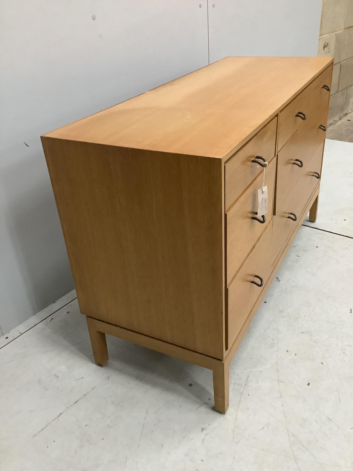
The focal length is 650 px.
The actual length of the paper price tag is close to 0.09 m.
The z-distance from the camera to the paper price tag is 1.96 m.
